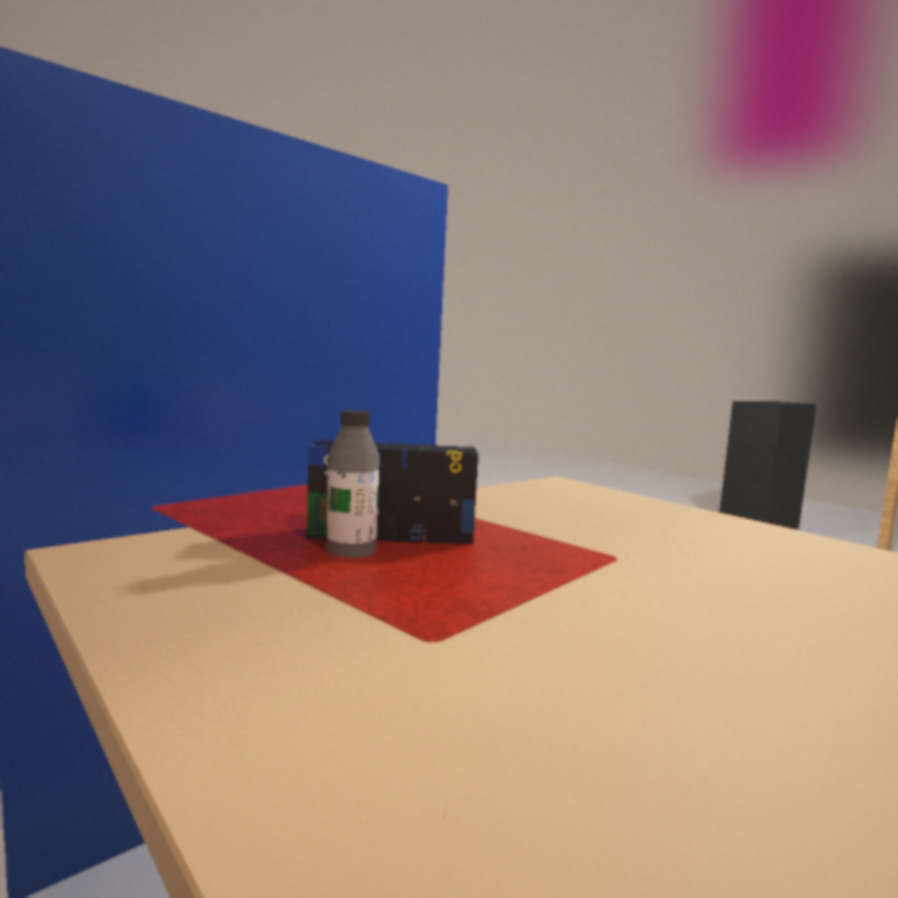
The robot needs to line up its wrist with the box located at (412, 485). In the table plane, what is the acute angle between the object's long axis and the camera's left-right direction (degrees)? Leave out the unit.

2

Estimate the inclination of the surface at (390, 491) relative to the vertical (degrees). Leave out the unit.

0

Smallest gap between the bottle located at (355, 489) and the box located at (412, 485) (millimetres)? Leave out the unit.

6

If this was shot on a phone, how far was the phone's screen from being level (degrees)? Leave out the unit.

82

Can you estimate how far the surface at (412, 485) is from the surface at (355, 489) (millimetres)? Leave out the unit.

80

